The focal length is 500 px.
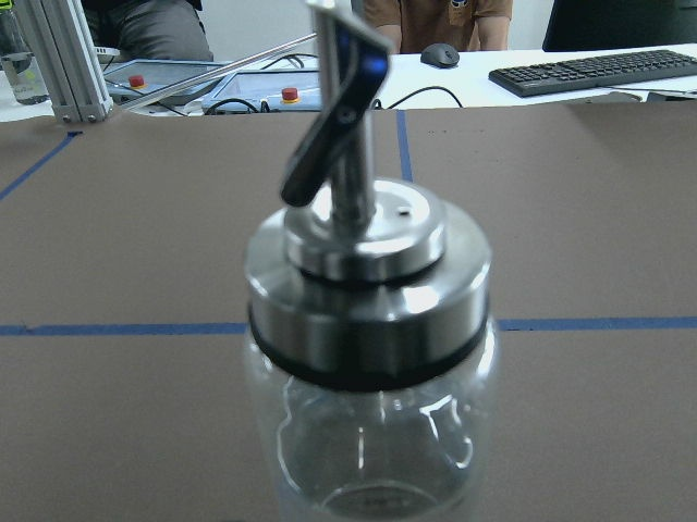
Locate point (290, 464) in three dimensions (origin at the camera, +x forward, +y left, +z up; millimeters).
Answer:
(113, 13, -46)

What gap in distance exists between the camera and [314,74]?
103.4 cm

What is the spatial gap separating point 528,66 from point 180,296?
0.97 meters

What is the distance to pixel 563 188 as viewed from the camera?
459 millimetres

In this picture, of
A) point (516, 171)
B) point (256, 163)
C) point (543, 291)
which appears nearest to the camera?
point (543, 291)

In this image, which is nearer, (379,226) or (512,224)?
(379,226)

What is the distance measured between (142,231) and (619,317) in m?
0.37

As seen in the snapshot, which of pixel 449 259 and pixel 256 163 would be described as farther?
pixel 256 163

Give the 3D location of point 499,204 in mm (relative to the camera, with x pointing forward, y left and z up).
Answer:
(440, -131, 48)

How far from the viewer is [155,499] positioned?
0.23 metres

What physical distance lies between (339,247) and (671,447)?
9.47 inches

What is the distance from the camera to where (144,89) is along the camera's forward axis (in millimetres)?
987

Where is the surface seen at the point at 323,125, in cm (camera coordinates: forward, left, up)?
(8.6, 0.4, 2.3)

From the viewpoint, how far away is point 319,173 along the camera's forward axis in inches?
3.56

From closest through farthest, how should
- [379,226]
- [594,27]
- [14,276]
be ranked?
1. [379,226]
2. [14,276]
3. [594,27]

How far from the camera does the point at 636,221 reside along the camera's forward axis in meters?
0.41

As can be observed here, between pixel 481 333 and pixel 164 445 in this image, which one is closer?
pixel 481 333

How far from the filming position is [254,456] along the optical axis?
24.9 cm

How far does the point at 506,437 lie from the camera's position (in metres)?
0.25

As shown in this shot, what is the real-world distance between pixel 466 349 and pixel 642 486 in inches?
7.55

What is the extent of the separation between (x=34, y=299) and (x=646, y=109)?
67.3 cm

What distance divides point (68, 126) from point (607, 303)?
2.081ft

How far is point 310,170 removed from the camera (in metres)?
0.09
